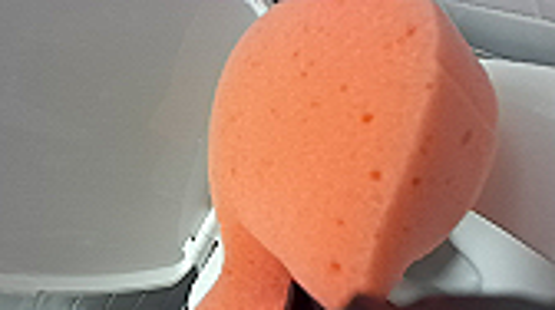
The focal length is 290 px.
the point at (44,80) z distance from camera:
23.7 centimetres
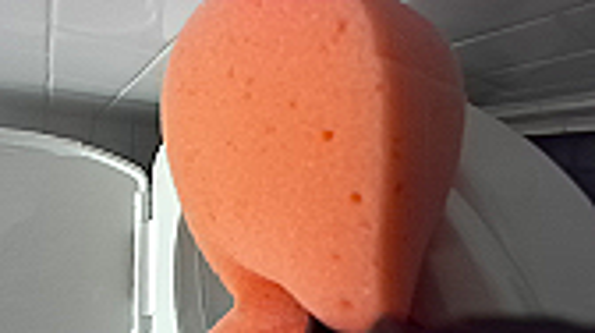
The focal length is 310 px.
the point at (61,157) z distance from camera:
42.1 centimetres
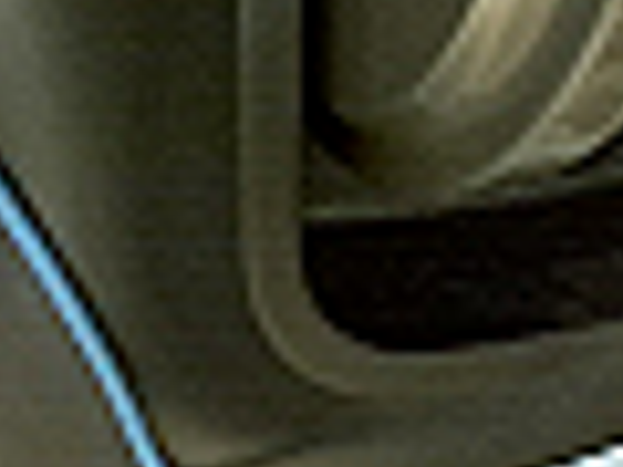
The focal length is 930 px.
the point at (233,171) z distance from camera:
16.0 centimetres
